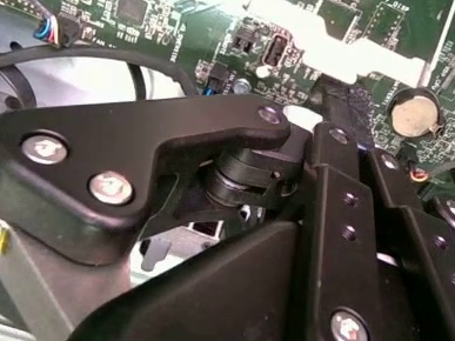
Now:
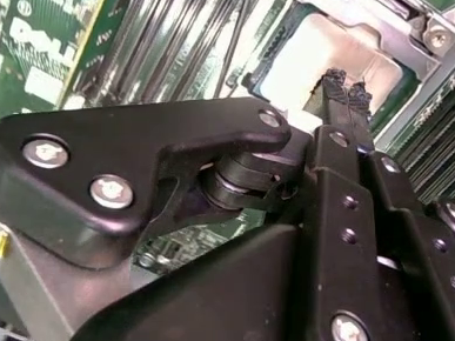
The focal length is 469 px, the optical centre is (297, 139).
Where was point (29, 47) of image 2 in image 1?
out of view
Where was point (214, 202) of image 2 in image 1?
on the gripper
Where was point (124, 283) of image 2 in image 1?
on the gripper
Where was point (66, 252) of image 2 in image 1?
on the gripper
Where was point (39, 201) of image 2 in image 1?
on the gripper
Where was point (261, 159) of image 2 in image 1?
moved
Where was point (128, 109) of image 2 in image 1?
on the gripper
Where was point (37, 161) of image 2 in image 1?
on the gripper
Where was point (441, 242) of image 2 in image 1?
on the gripper
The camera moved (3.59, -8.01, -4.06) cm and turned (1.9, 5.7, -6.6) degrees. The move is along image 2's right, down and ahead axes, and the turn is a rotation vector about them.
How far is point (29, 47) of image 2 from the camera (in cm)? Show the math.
Match in image 1: out of view, so can't triangulate
Depth ≈ 18.1 cm
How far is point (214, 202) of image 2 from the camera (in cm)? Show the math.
Match in image 1: it moves with the camera, so can't triangulate
Depth ≈ 10.8 cm
